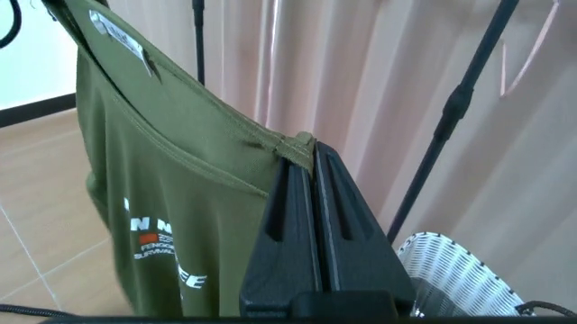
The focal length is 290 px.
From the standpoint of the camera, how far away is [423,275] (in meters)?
0.745

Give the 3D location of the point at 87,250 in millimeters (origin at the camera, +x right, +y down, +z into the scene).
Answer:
(-707, 314, 1025)

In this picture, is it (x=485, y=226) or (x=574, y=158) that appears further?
(x=485, y=226)

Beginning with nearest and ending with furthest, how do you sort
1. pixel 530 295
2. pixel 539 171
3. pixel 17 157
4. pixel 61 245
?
pixel 539 171, pixel 530 295, pixel 61 245, pixel 17 157

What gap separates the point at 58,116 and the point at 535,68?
206.1 cm

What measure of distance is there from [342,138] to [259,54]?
0.350 meters

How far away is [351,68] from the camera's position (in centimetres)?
71.9

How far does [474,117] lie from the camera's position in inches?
24.88

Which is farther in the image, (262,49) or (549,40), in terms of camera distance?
(262,49)

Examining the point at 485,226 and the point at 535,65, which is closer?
the point at 535,65

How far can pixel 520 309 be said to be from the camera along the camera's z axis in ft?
1.765

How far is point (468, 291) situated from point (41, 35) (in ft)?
6.930

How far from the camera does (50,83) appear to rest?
1.640m

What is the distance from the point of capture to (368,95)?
75.2 centimetres

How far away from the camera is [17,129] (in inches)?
59.70

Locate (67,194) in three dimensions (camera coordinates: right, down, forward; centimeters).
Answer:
(-91.6, 13.5, 120.7)

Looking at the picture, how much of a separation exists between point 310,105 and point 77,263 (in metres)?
0.948

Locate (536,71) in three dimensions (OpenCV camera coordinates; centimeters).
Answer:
(46.8, -17.0, 53.5)

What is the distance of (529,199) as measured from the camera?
654 millimetres

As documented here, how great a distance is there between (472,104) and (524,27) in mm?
162

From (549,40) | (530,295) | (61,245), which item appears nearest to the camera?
(549,40)

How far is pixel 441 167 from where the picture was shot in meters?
0.732

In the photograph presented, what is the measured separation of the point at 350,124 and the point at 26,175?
1421 millimetres
